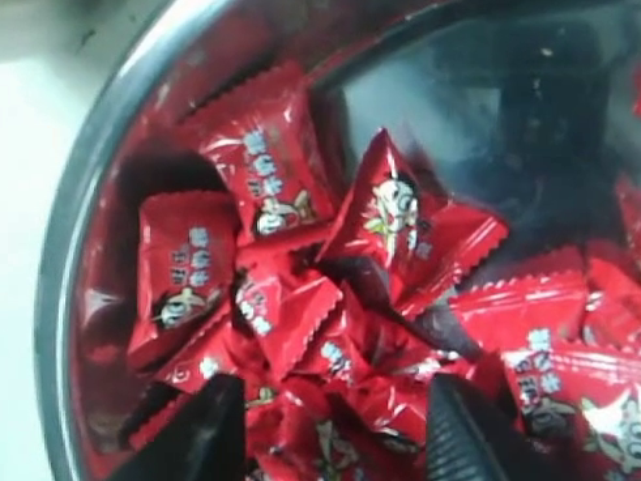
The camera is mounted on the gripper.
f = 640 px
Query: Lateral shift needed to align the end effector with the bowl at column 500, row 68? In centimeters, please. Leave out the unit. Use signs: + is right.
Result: 3.4
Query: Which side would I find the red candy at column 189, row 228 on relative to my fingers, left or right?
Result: left
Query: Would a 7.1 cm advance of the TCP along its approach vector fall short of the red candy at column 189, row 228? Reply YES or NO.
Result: NO.
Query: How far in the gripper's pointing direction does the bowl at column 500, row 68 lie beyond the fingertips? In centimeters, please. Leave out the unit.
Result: 3.5
